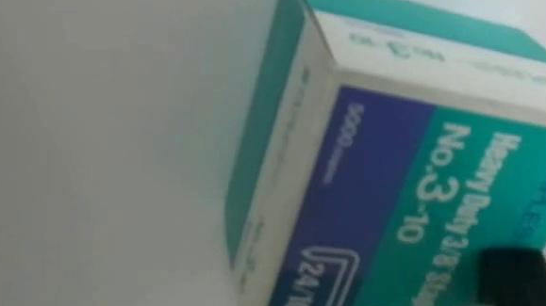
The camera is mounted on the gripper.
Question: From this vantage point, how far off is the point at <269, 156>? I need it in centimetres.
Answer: 15.9 cm

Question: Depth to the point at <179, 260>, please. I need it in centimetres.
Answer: 21.7 cm

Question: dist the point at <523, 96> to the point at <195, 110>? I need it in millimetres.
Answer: 89 mm

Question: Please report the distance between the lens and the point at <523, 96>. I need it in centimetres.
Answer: 13.9 cm

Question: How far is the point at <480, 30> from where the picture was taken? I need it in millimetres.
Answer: 178 mm

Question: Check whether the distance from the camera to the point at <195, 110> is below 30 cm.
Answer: yes

